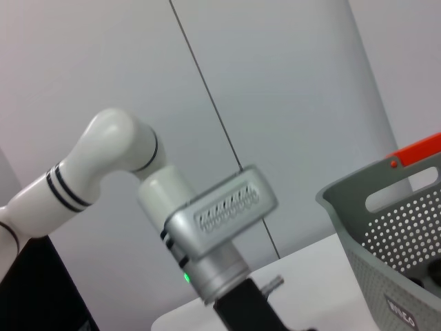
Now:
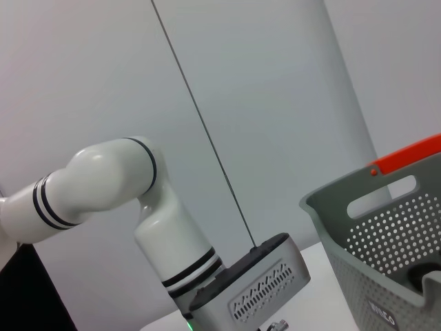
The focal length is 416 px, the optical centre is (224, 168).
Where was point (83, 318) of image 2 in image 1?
[99, 308]
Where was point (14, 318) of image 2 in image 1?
[32, 309]
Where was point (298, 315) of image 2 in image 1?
[313, 309]
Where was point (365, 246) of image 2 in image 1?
[384, 240]
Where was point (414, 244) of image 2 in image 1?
[435, 238]
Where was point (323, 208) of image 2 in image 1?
[340, 202]
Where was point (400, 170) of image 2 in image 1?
[421, 162]
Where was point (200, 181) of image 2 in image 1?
[214, 172]
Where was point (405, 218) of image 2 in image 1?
[426, 212]
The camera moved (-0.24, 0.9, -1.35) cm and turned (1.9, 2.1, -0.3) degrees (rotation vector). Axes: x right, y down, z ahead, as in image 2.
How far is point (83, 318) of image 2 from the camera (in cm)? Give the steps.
In image 1: (99, 308)
Lens distortion: small
With the camera's turn undone = (99, 308) rotated by (-1.9, -2.1, 0.3) degrees = (80, 325)
Shift in y = 325 − 318 = 7 px, too small to triangulate
Depth by eye ≈ 84.9 cm
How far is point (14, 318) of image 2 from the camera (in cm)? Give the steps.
In image 1: (32, 309)
Lens distortion: small
With the camera's turn undone = (32, 309) rotated by (-1.9, -2.1, 0.3) degrees = (10, 326)
Shift in y = 326 − 318 = 8 px, too small to triangulate
Depth by eye ≈ 84.7 cm
